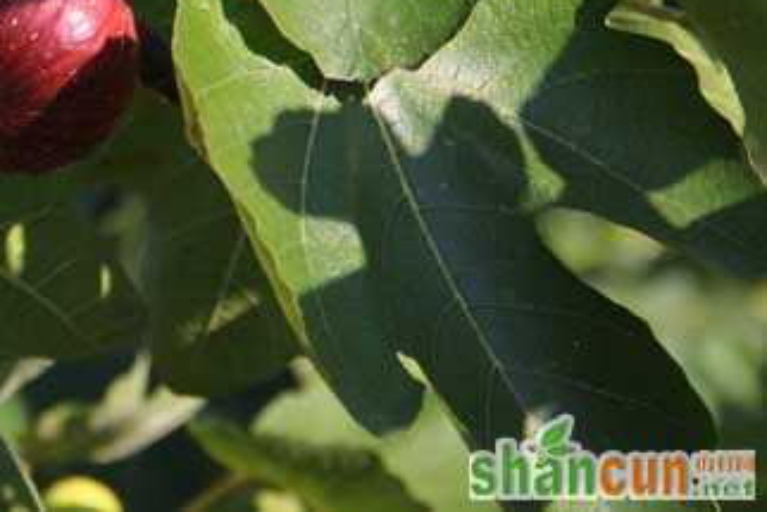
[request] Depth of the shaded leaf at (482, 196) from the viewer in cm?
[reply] 68.6 cm
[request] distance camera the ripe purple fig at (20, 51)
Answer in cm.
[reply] 65.8 cm
